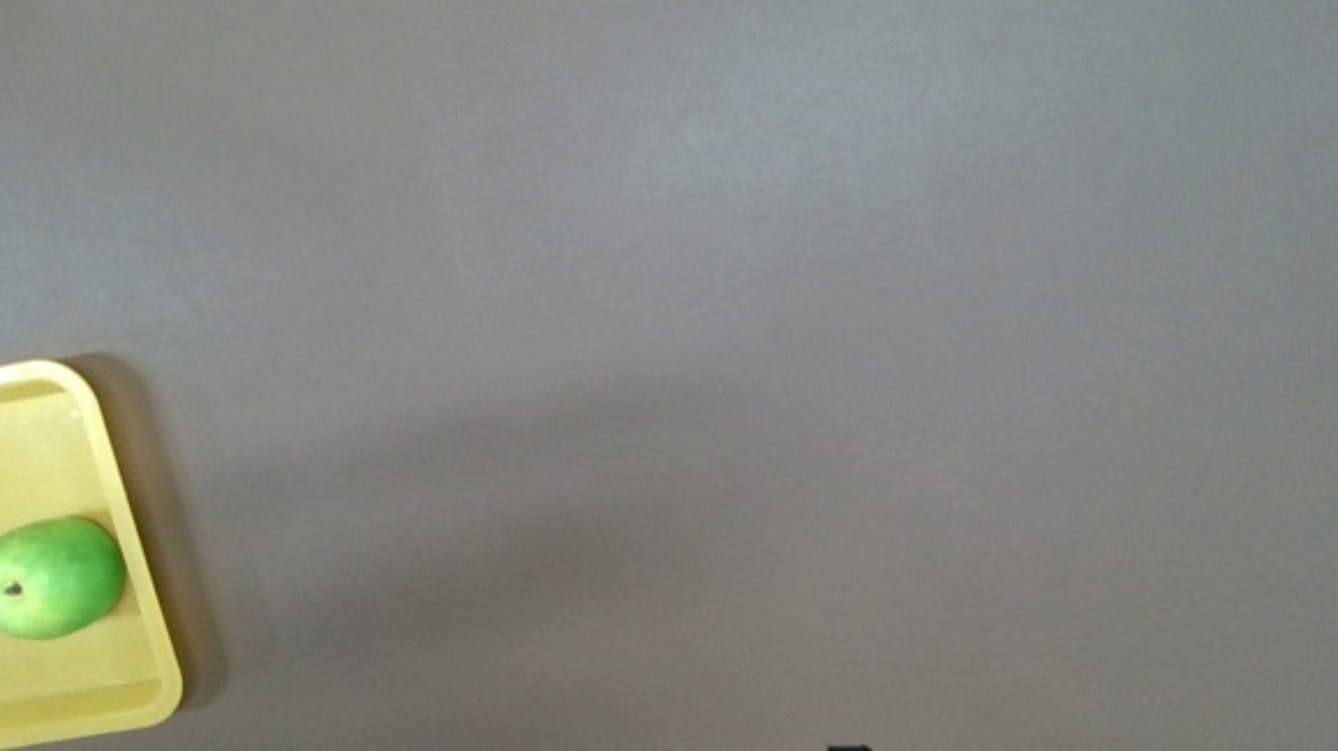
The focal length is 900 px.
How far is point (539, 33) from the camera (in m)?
0.539
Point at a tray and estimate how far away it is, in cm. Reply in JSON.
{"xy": [15, 726], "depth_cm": 63.5}
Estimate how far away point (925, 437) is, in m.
0.581
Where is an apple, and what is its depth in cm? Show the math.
Position in the image: (49, 574)
Edges: (30, 523), (67, 635)
Span in pixels = √((67 - 30)² + (635 - 523)²) = 118 px
Real span ≈ 7.7 cm
Depth = focal length × real span / span in pixels = 900 × 7.7 / 118 = 58.7 cm
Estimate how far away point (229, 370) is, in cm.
59.6
